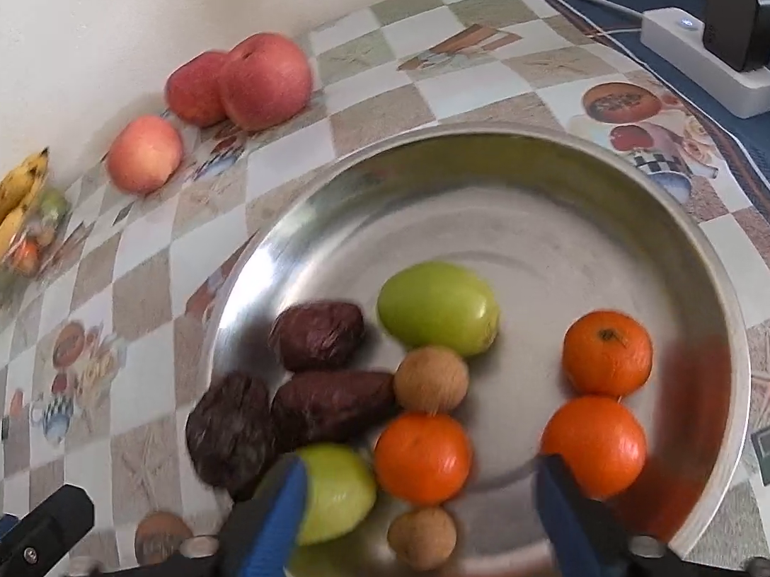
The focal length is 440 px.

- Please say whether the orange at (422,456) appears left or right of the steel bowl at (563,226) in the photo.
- left
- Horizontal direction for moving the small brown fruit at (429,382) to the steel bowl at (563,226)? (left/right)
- right
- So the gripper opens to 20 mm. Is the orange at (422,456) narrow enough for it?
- no
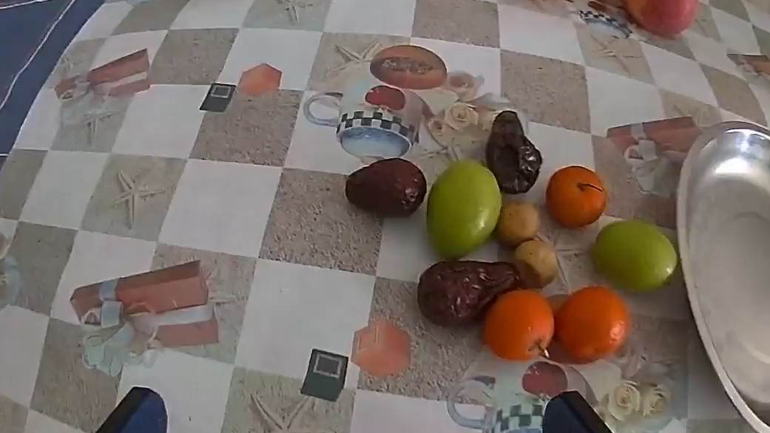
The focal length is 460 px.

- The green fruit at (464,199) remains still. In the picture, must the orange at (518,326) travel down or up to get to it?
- up
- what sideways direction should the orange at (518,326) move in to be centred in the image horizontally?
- left
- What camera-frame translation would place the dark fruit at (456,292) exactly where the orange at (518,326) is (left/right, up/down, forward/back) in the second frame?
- right 30 mm, down 16 mm, back 8 mm
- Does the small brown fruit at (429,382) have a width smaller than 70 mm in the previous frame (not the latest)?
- yes
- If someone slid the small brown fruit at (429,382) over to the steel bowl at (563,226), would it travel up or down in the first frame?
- up
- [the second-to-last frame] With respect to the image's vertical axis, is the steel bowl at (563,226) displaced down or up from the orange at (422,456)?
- up
